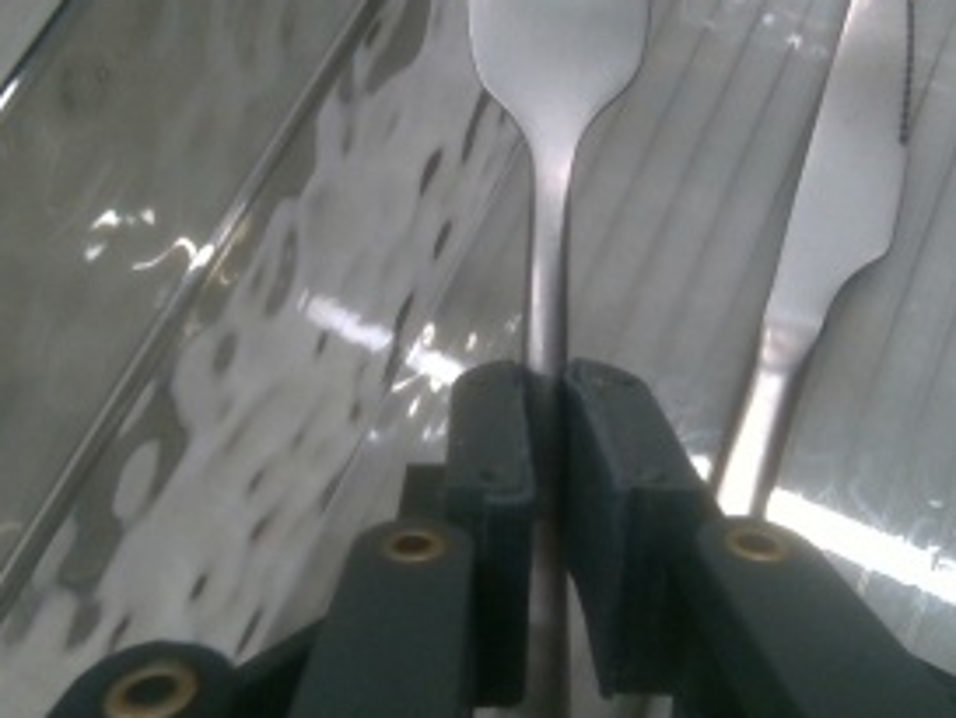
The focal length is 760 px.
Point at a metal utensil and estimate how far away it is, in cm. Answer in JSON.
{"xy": [845, 208], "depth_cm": 16.4}
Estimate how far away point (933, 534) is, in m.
0.143
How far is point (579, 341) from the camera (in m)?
0.164
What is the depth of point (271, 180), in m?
0.171
